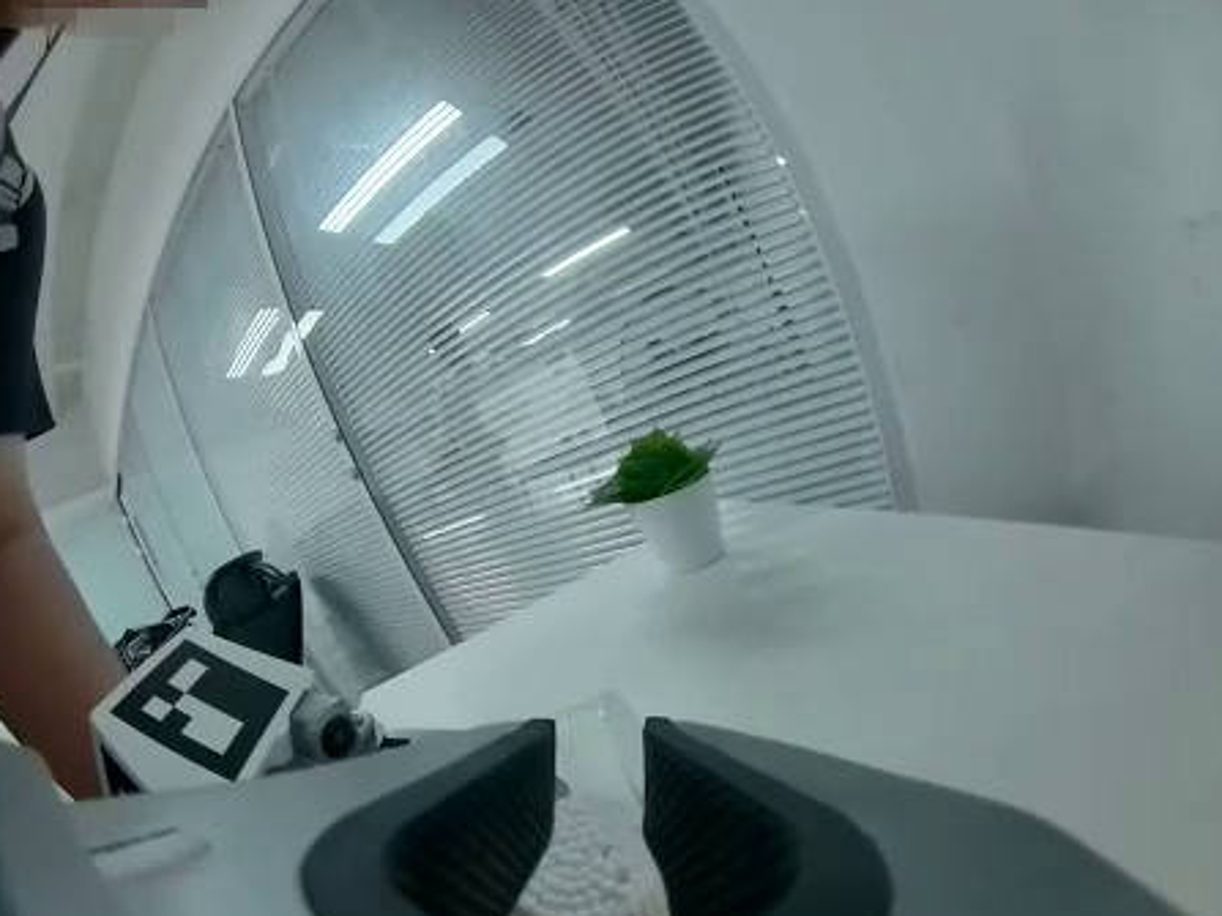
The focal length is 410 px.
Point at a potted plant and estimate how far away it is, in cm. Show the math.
Position in the image: (662, 479)
Opposite edges: (645, 538), (715, 453)
Size in pixels = sqrt((715 - 645)**2 + (538 - 453)**2) = 110 px
True size ~ 11.9 cm
Depth = focal length * true size / size in pixels = 410 * 11.9 / 110 = 44.4 cm
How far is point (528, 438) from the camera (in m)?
0.801
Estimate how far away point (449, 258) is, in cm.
70.8
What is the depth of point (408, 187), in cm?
67.2
